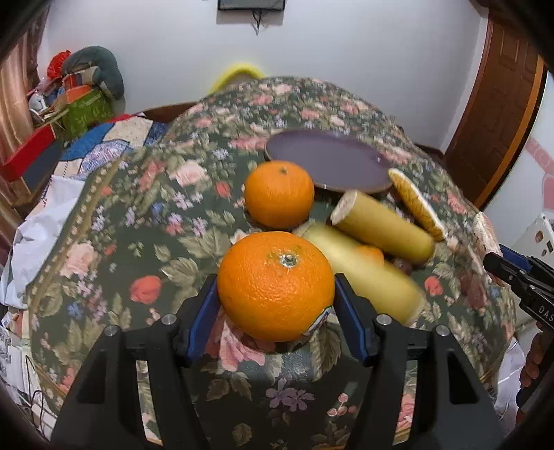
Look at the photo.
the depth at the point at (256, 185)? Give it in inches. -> 7.1in
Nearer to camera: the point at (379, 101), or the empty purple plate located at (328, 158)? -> the empty purple plate located at (328, 158)
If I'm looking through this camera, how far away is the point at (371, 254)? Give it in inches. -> 6.3in
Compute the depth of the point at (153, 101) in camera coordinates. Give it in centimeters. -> 114.8cm
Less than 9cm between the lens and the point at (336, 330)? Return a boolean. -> false
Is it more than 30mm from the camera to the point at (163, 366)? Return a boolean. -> true
